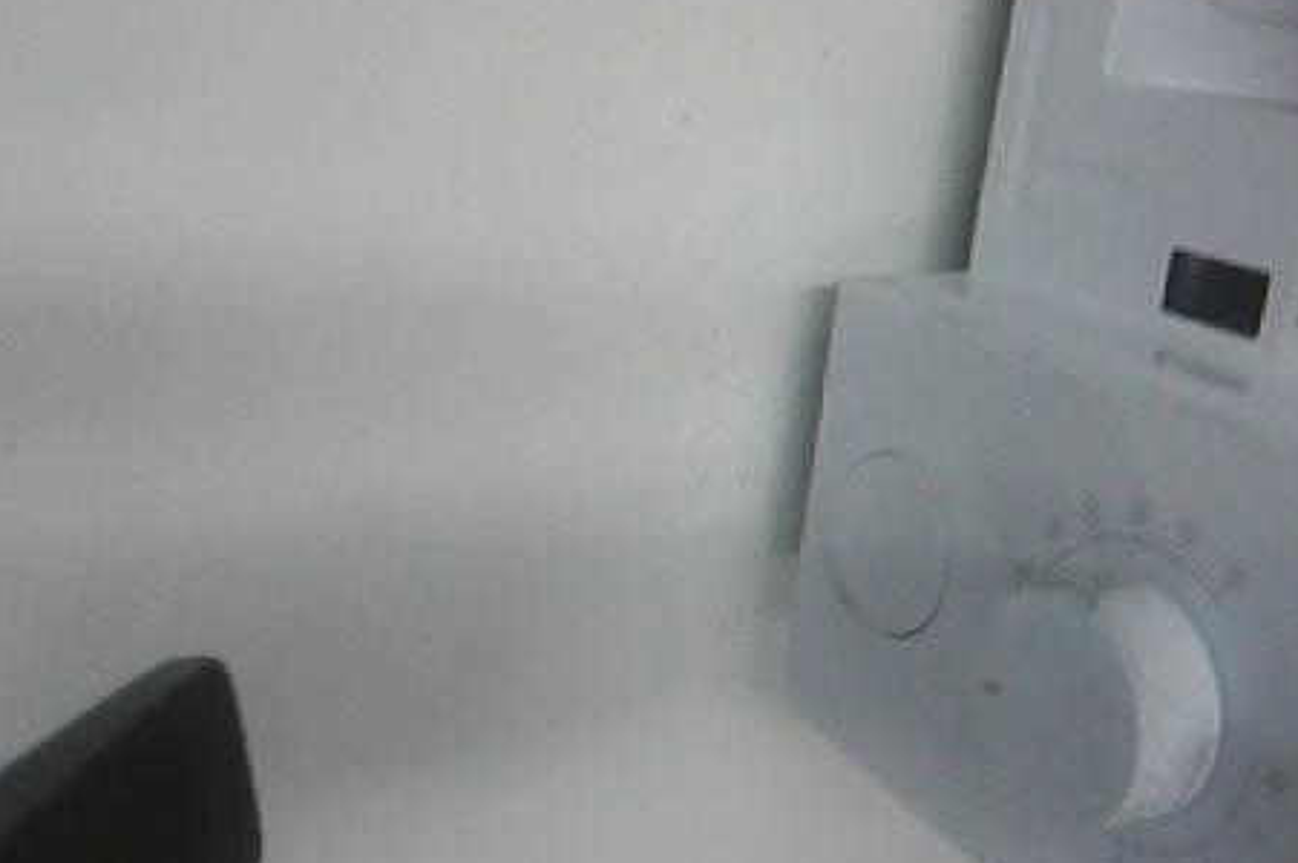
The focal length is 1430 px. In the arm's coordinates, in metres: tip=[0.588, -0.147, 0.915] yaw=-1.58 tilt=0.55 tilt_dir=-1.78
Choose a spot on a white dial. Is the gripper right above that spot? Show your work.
White dial: pixel (1138, 706)
Going straight down, the gripper lands at: (280, 190)
Offset right in the image ≈ 0.083 m
Offset up in the image ≈ -0.055 m
Image right, in the arm's axes = (cos(yaw), sin(yaw)) = (cos(-1.58), sin(-1.58)) = (-0.009, -1.000)
Image up, in the arm's axes = (-sin(yaw), cos(yaw)) = (1.000, -0.009)
Move = offset right × image right + offset up × image up = 0.083 × (-0.009, -1.000) + (-0.055) × (1.000, -0.009) = (-0.056, -0.083) m
New position = tip + move = (0.588, -0.147) + (-0.056, -0.083) = (0.532, -0.230) m
Length of the move = √((-0.056)² + (-0.083)²) = 0.100 m
Lined up (within 0.02 m)? 0.100 ≥ 0.02, so no
